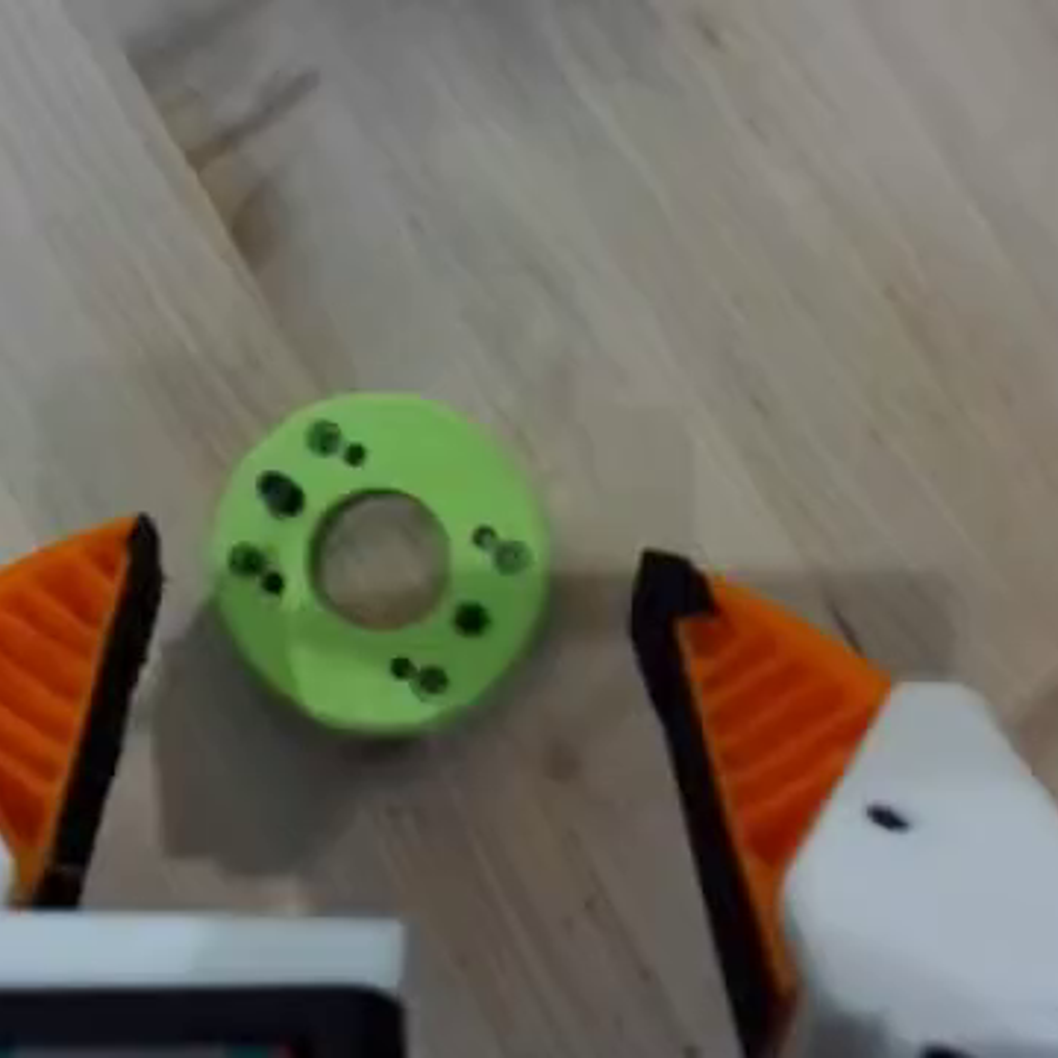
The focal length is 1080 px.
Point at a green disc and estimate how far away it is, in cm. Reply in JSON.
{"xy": [383, 680], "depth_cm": 27.5}
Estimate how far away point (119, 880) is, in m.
0.29
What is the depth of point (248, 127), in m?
0.31
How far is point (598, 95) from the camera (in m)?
0.30
